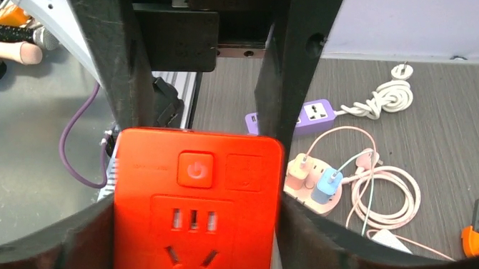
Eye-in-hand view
Q: Which of the red adapter located at (198, 187) or the power button located at (196, 163) would a compact lightbox less easily hold for photographing?
A: the red adapter
Q: If a slot were just wide enough for the red adapter located at (198, 187) to pass through, could the power button located at (196, 163) pass through it too?
A: yes
